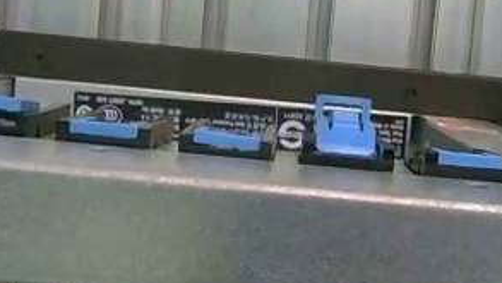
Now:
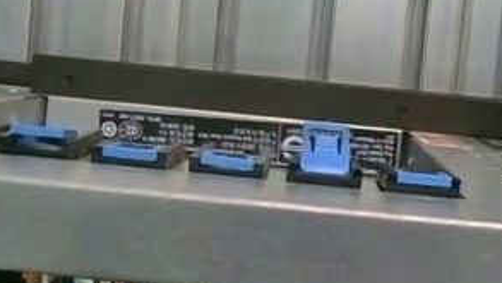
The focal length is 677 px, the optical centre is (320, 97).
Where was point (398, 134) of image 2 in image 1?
[408, 119]
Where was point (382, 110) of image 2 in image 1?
[391, 92]
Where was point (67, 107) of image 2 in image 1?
[37, 88]
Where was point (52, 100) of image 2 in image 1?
[20, 81]
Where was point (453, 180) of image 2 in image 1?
out of view
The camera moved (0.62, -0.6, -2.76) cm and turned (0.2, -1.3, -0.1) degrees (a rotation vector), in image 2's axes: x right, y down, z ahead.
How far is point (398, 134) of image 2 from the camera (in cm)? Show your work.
Same point in image 1: (408, 119)
Lens distortion: small
Corrected for the turn = (408, 119) rotated by (-0.2, 1.3, 0.1) degrees = (424, 122)
Disparity in x = 424 - 398 = 26 px
Pixels from centre = 424 - 320 = 104 px
Depth = (focal length × move right - pixels from centre × move ahead) / disparity = (677 × 0.62 - 104 × (-2.76)) / 26 = (419.74 - (-287.04)) / 26 = 706.78 / 26 = 27.2 cm
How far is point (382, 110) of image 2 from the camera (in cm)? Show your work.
Same point in image 1: (391, 92)
Lens distortion: small
Corrected for the turn = (391, 92) rotated by (-0.2, 1.3, 0.1) degrees = (407, 94)
Disparity in x = 407 - 382 = 25 px
Pixels from centre = 407 - 320 = 87 px
Depth = (focal length × move right - pixels from centre × move ahead) / disparity = (677 × 0.62 - 87 × (-2.76)) / 25 = (419.74 - (-240.12)) / 25 = 659.86 / 25 = 26.4 cm
